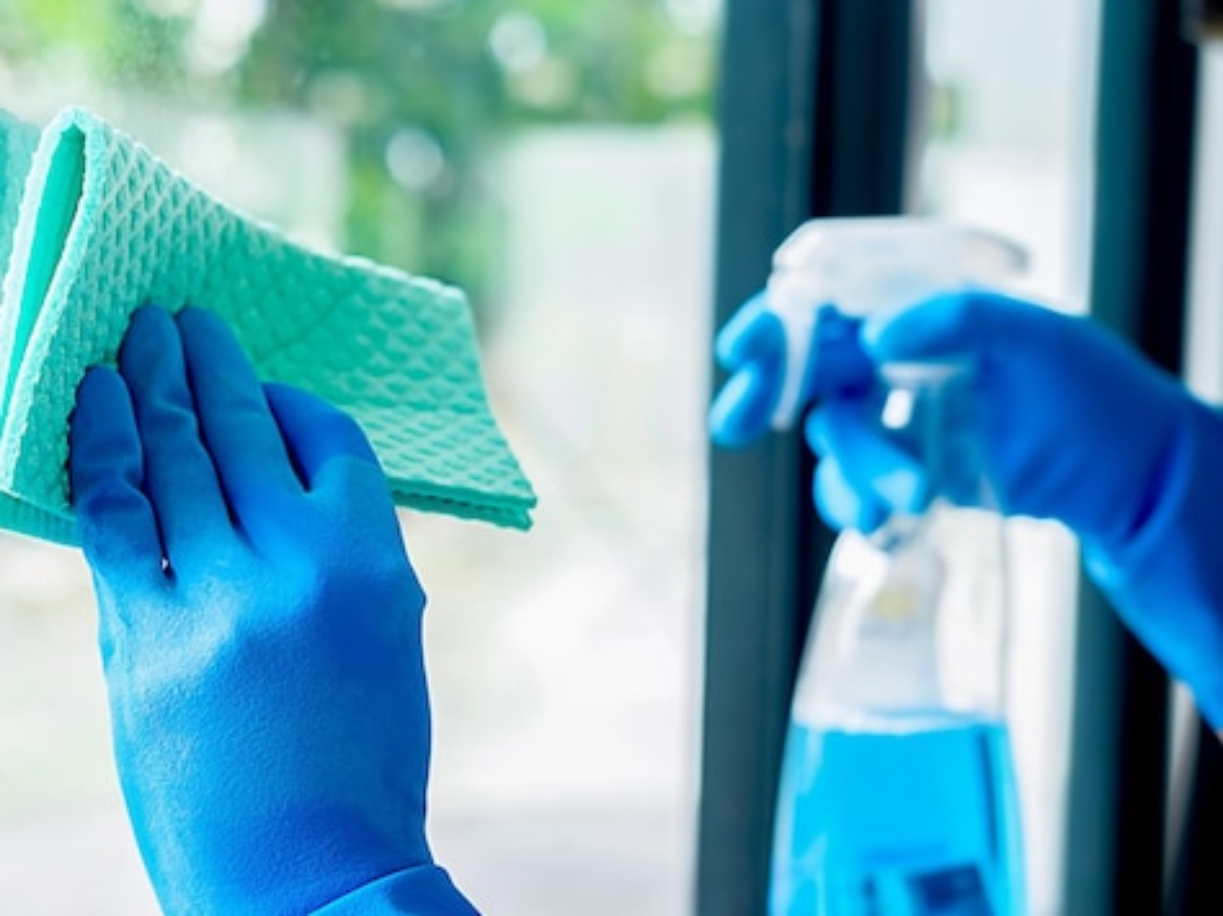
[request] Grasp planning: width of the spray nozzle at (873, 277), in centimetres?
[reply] 3.5 centimetres
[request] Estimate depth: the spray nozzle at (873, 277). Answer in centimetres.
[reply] 94.5 centimetres
